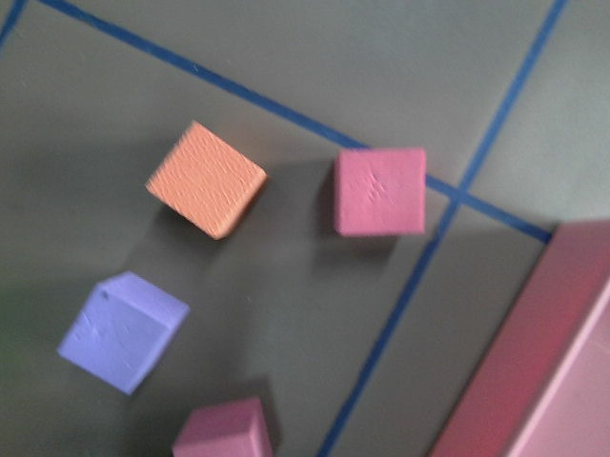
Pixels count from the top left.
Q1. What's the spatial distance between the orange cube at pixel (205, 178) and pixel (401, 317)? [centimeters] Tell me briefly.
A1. Between the orange cube at pixel (205, 178) and pixel (401, 317), the distance is 20.0cm.

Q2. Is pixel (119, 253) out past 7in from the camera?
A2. yes

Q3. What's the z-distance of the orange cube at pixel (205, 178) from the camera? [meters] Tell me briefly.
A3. The depth of the orange cube at pixel (205, 178) is 0.309m.

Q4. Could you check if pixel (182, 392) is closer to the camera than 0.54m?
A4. yes

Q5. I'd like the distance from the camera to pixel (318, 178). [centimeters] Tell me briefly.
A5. From where the picture was taken, pixel (318, 178) is about 36.9cm away.

